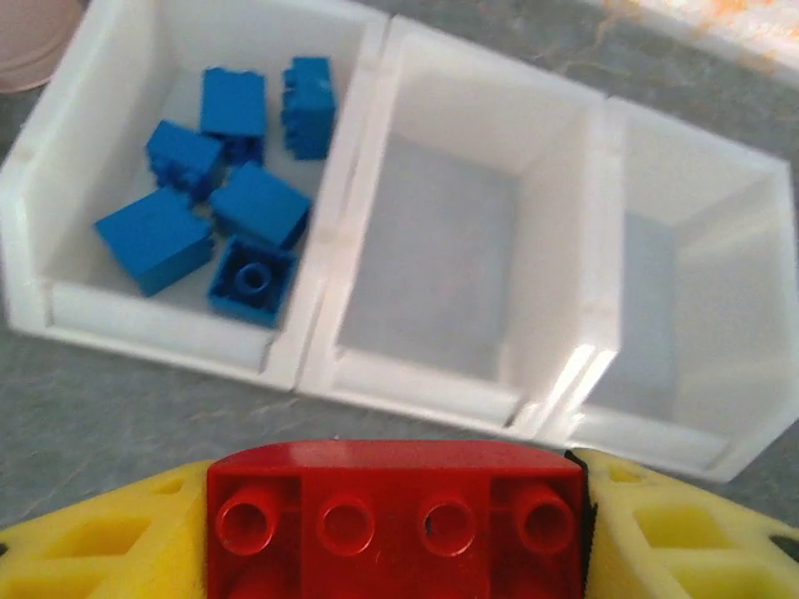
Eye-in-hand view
Is the blue brick near <159, 242>'s width under 5 centimeters? -> Yes
Give the 3D distance separating the blue brick near <159, 242> and the red plastic brick near <315, 518>. I need it in centimeters. Leave out the unit. -> 18.3
the red plastic brick near <315, 518> or the blue brick near <159, 242> nearer to camera -> red plastic brick
